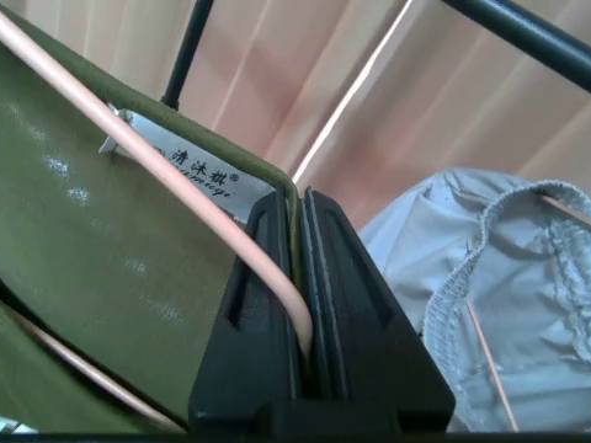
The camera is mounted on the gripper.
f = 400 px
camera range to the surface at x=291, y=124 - 28.1 inches
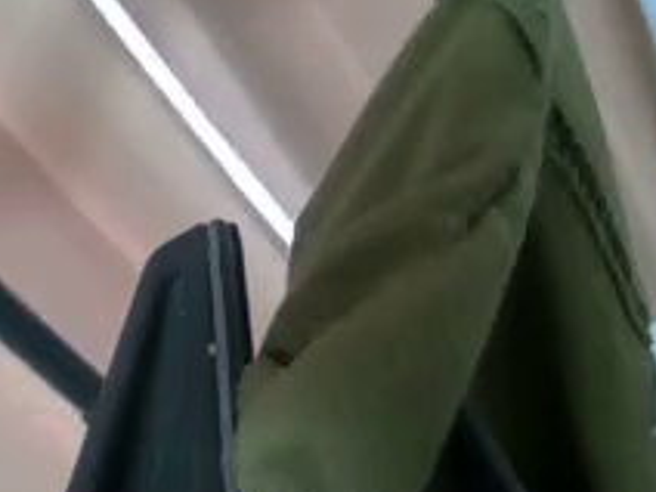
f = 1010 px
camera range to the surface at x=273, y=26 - 27.1 inches
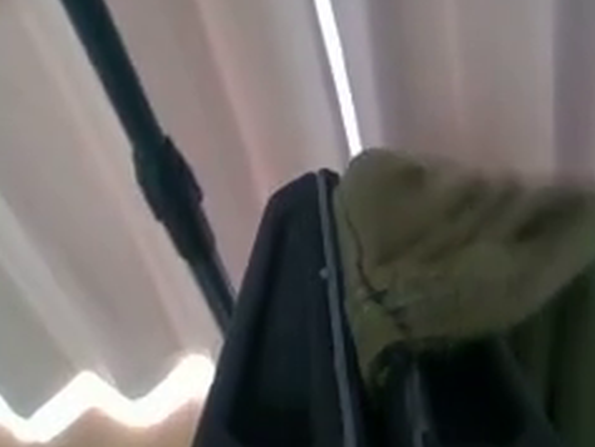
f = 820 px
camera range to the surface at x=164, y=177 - 18.9 inches
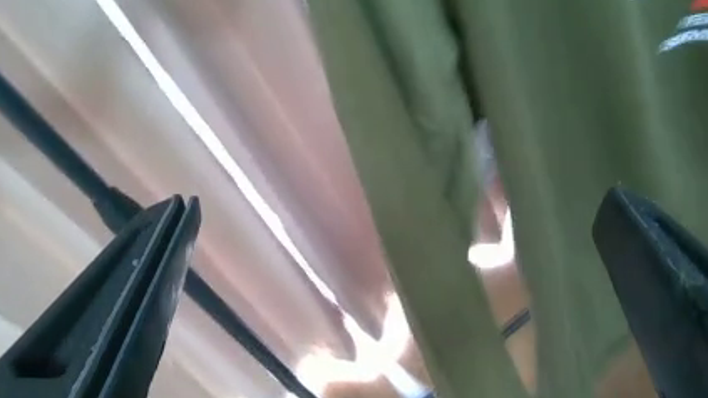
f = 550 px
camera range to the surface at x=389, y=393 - 44.1 inches
